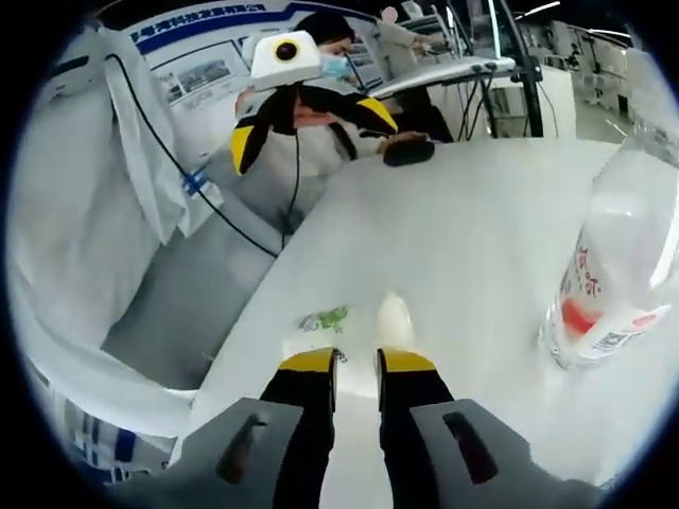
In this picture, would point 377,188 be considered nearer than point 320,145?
Yes

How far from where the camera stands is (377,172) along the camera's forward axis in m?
0.405

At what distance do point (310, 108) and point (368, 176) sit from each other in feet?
0.649

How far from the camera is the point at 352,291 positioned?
229mm

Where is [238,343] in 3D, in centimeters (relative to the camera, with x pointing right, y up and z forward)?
(-14.7, -12.4, 24.4)

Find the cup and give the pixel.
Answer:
(355, 320)

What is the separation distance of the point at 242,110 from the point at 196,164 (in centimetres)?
17.4

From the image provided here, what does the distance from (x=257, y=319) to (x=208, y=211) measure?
181mm

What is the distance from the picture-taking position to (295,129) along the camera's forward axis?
0.879 feet

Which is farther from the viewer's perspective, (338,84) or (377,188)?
(377,188)

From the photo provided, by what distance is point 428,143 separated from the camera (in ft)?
1.194

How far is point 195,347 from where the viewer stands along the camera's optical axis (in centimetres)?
25.5

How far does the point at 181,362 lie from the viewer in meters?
0.232

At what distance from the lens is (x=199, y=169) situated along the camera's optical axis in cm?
27.8

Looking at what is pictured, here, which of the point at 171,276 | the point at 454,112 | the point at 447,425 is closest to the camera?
the point at 447,425

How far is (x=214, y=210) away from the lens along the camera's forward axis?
0.958ft

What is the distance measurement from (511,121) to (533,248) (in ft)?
8.750

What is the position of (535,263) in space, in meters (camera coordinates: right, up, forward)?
(0.162, -0.014, 0.150)
